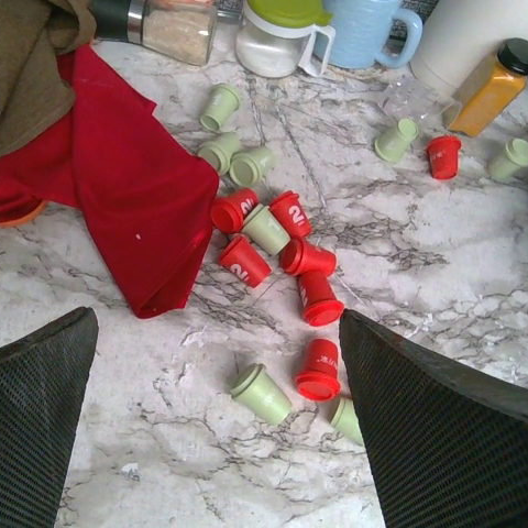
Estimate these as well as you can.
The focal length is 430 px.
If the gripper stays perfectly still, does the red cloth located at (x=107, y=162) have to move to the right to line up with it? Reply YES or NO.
YES.
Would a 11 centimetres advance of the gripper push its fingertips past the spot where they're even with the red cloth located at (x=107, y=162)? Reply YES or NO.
NO.
